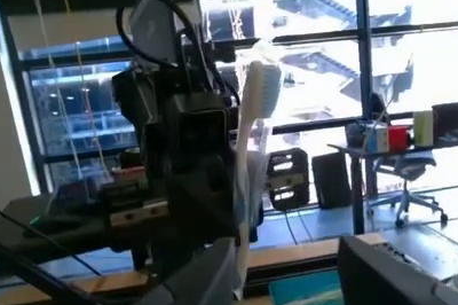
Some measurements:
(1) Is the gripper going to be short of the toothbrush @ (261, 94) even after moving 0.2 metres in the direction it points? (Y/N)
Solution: N
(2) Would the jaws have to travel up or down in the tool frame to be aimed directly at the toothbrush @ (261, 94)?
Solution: up
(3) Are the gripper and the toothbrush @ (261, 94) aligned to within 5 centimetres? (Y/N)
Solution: Y
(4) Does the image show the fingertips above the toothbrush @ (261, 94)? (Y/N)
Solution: N
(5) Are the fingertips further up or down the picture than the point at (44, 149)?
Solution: down
